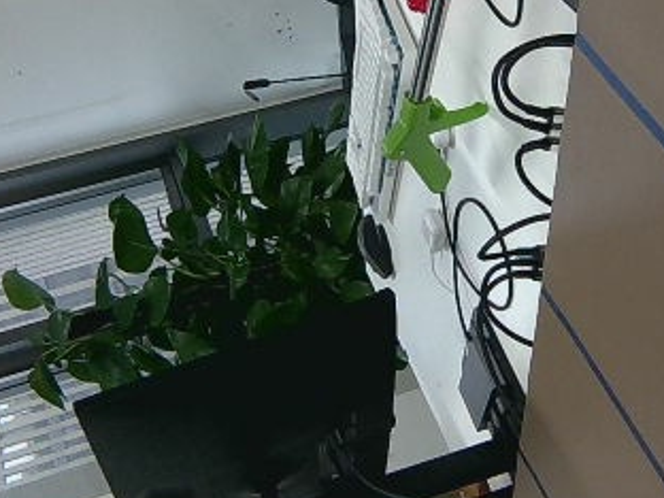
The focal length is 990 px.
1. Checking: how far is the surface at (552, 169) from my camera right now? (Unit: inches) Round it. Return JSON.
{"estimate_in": 30}
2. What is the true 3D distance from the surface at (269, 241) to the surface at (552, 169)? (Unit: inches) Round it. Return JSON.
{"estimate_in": 93}
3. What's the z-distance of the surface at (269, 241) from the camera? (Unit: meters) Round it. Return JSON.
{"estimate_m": 3.10}
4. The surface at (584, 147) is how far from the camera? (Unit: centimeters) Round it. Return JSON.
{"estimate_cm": 62}
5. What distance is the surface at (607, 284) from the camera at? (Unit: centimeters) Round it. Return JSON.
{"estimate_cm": 65}
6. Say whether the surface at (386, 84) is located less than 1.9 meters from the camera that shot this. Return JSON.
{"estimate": true}
